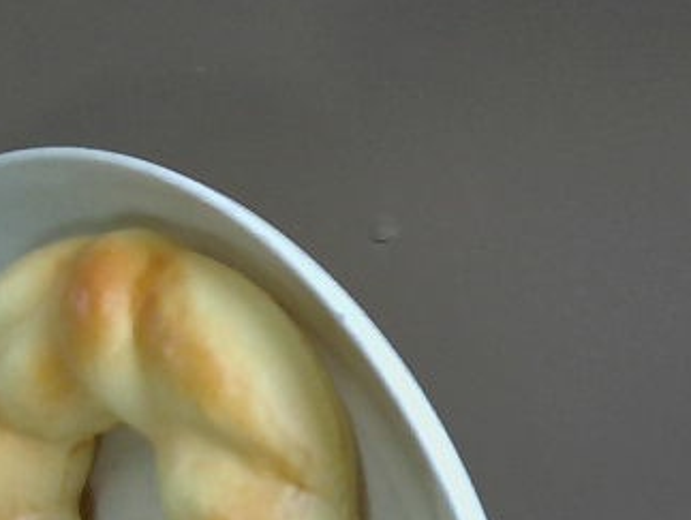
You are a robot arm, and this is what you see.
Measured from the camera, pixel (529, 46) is 21.4 cm away.
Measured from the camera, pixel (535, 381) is 21.2 cm away.
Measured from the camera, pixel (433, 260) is 22.0 cm away.
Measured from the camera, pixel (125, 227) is 19.6 cm away.
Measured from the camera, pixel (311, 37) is 23.1 cm away.
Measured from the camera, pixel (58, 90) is 25.4 cm away.
